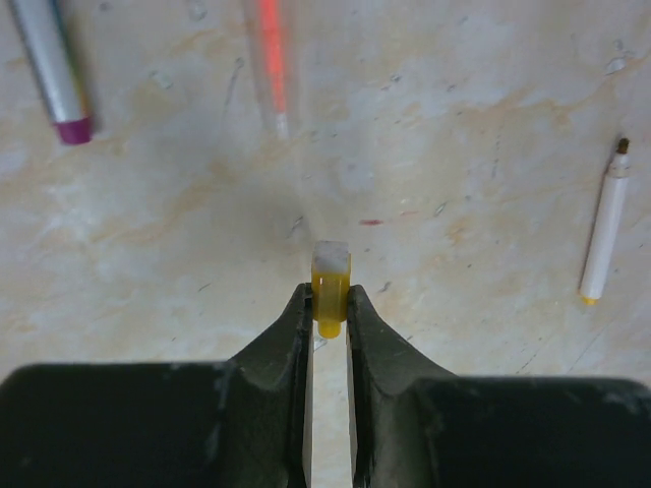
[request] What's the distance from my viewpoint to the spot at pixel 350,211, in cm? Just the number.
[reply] 16.1
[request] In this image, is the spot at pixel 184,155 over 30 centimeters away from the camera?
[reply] nope
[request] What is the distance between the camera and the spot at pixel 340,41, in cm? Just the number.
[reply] 12.9
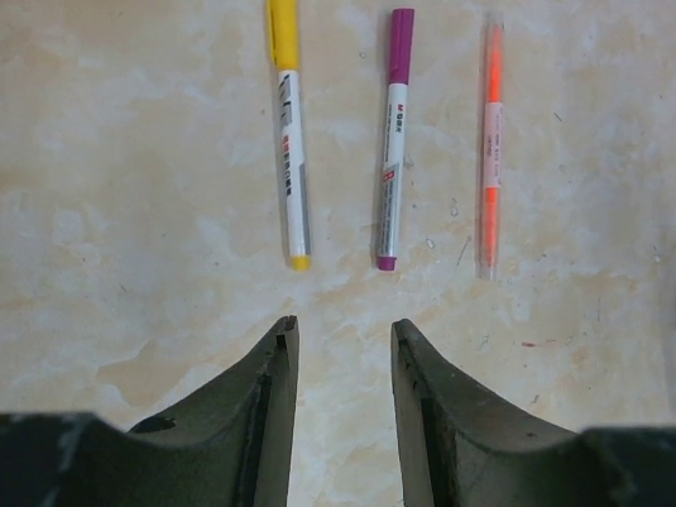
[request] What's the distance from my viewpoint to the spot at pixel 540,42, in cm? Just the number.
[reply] 29.8
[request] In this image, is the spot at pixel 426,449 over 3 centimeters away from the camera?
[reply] yep
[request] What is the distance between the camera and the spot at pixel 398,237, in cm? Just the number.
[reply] 26.7
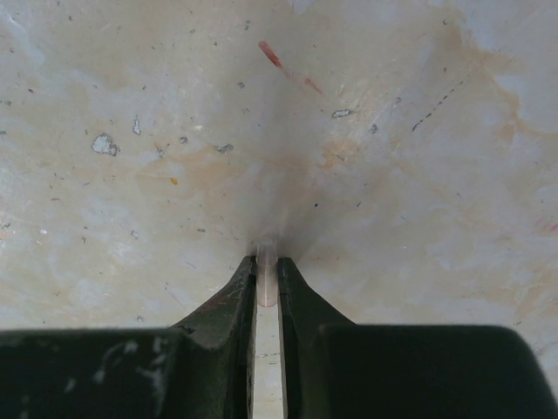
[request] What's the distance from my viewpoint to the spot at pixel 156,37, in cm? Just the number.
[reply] 10.5
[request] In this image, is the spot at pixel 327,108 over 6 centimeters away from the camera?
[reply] yep
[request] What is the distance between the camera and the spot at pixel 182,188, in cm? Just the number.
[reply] 13.2
